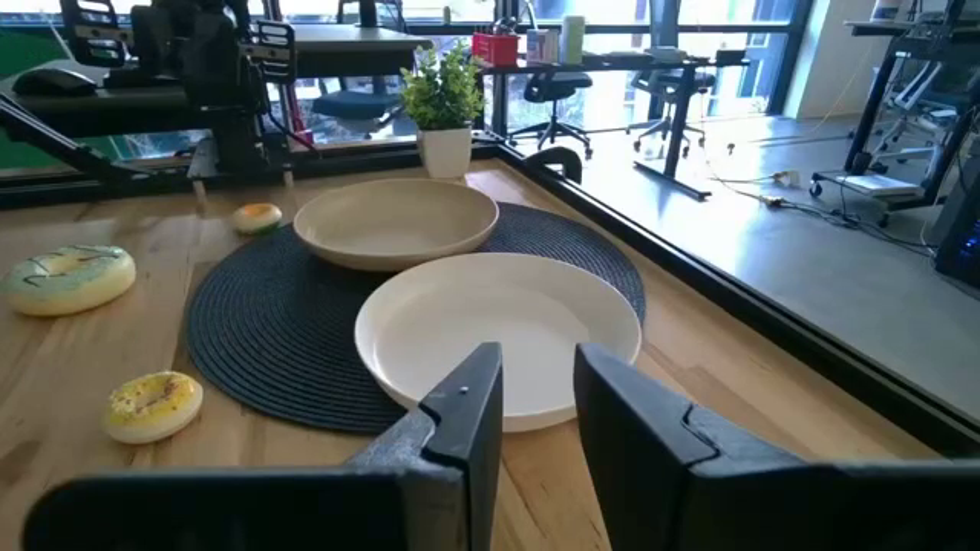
- How far does the white plate seen at [522, 300] sit from the gripper fingertips, in centimetres?
= 29.8
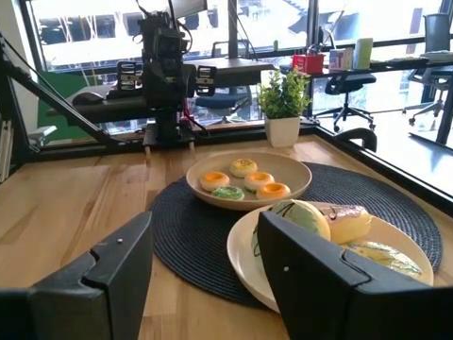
- How far does the white plate seen at [385, 234] sit from the gripper fingertips, in centimetres?
= 33.8
